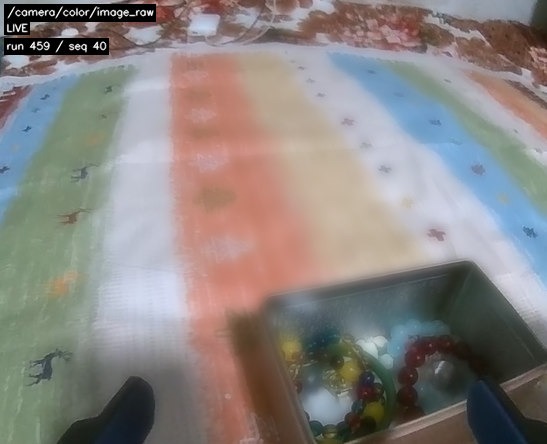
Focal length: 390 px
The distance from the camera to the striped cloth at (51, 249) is 31cm.
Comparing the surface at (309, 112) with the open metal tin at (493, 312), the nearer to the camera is the open metal tin at (493, 312).
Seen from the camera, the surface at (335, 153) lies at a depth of 45cm.
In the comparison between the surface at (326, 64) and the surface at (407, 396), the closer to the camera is the surface at (407, 396).
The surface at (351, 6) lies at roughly 99cm from the camera.
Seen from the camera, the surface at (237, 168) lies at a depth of 42cm.
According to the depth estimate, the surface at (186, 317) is 26cm from the camera.
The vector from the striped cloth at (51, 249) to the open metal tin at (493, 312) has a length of 35cm.
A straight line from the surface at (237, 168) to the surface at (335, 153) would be 12cm long.
